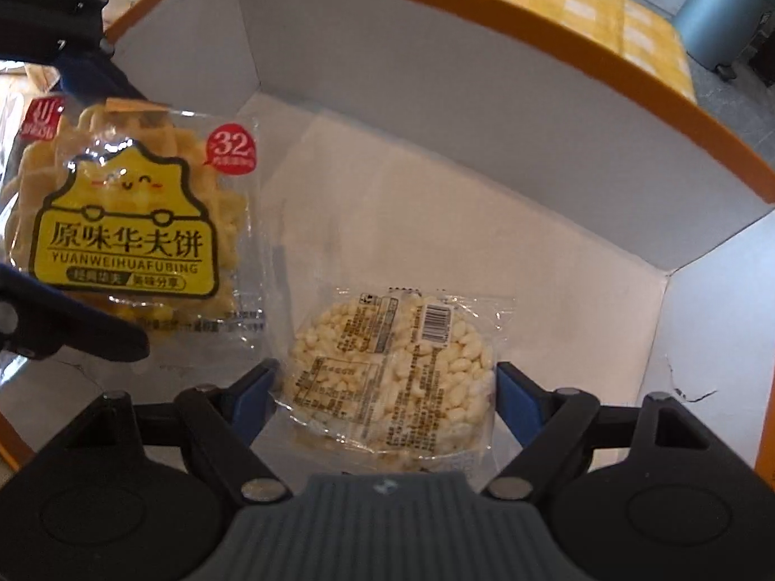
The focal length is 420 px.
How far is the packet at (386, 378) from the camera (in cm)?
13.3
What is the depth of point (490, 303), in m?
0.207
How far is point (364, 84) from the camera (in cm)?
20.5
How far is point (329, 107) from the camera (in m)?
0.239
